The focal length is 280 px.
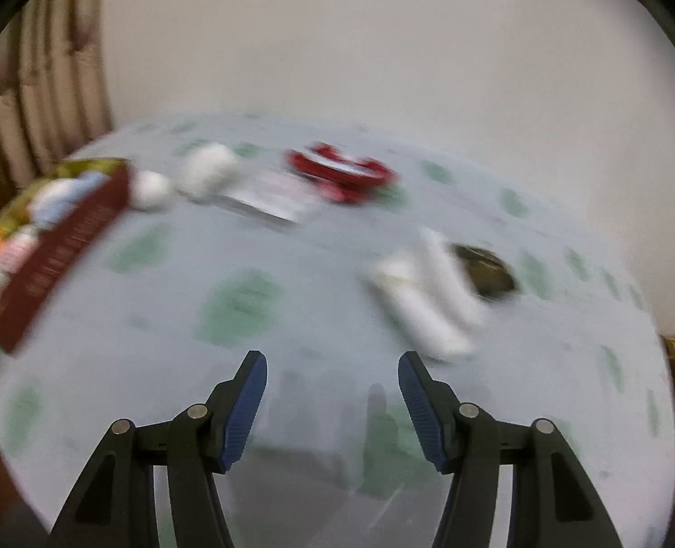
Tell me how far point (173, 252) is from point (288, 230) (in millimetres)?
101

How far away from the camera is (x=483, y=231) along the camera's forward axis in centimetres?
28.1

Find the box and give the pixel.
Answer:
[58, 245]

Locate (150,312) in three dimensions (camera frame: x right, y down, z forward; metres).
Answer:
(-0.129, 0.026, 0.159)

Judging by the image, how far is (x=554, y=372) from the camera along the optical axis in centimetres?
16.5

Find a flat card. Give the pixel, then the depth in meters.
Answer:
(266, 200), 0.235 meters

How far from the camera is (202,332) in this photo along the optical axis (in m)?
0.157

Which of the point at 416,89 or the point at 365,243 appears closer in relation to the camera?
the point at 365,243

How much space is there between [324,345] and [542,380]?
0.558ft

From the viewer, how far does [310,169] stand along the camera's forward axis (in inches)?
10.85

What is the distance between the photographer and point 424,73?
1.071 ft

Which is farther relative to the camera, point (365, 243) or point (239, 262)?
point (365, 243)

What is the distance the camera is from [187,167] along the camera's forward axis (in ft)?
0.796

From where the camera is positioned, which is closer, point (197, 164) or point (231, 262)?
point (231, 262)

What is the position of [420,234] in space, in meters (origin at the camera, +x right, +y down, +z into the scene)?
(0.080, -0.038, 0.257)

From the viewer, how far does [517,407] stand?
14.4 centimetres

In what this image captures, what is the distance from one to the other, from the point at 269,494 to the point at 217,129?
20.04 inches

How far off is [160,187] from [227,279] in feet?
0.441

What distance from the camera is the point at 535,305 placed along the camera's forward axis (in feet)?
0.700
